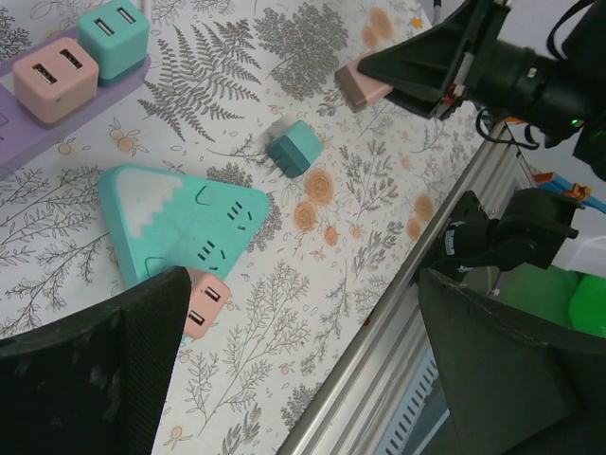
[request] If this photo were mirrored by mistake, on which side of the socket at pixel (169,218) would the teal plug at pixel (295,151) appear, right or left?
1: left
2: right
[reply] 1
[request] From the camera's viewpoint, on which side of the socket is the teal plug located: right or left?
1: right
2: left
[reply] 1
